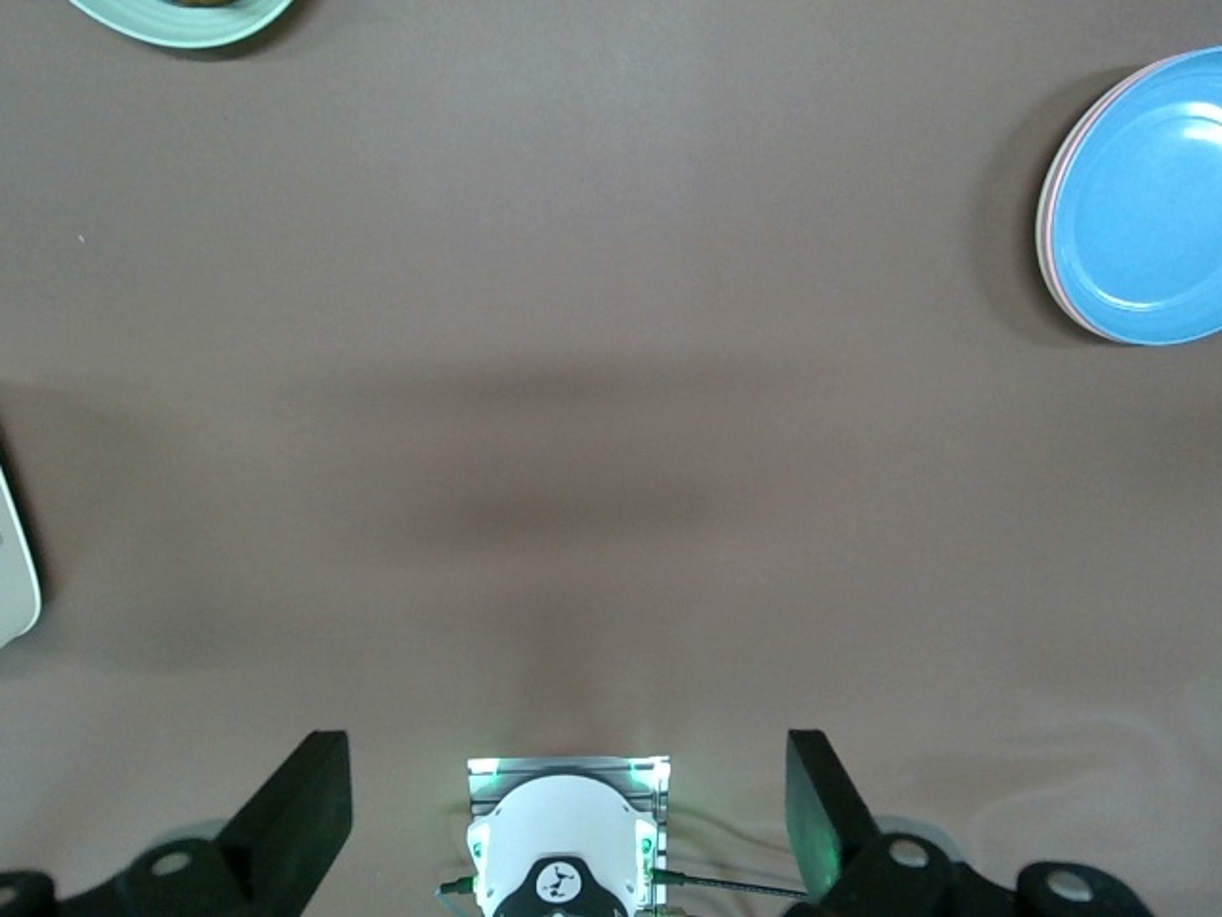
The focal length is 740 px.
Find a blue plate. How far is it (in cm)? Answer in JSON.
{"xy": [1146, 201], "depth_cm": 53.9}
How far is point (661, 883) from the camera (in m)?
0.755
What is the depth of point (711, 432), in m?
0.595
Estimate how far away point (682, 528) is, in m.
0.624
